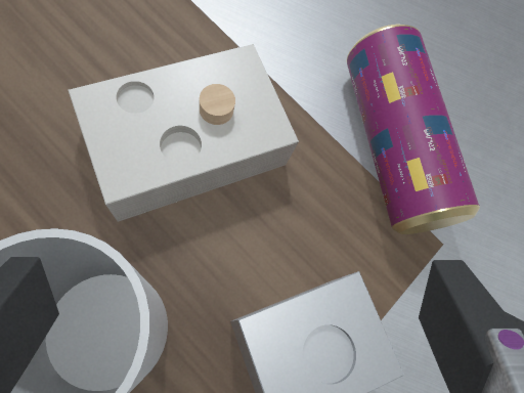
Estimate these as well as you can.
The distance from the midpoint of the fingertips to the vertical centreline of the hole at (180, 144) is 9.3 centimeters.
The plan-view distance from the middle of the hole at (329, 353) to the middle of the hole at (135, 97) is 17.8 centimeters.
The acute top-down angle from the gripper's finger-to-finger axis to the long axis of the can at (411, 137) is 79°.
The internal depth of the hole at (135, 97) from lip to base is 0.4 centimeters.
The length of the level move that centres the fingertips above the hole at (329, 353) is 6.2 centimeters.
